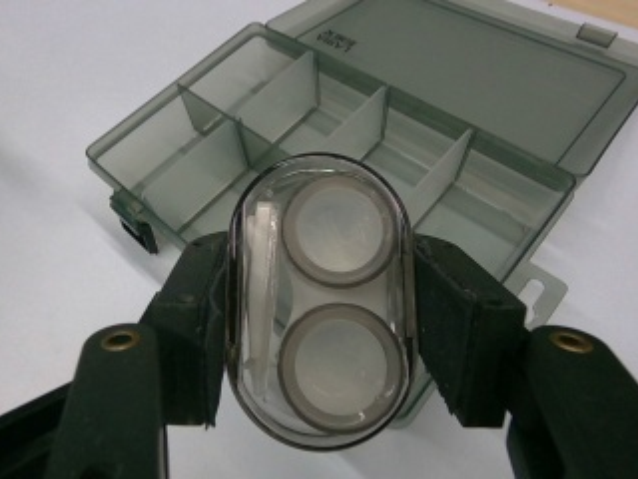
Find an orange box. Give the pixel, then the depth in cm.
Not found.
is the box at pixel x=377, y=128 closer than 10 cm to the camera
No.
